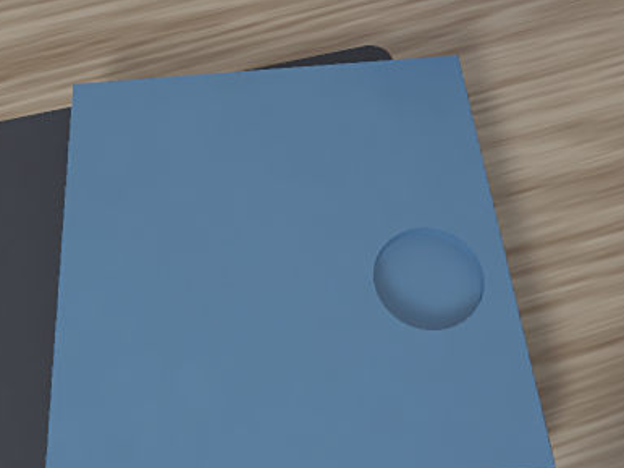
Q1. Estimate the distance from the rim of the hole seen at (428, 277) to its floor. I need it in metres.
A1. 0.006 m

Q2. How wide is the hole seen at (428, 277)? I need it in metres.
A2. 0.038 m

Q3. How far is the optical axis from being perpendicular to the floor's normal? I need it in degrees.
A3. 64 degrees

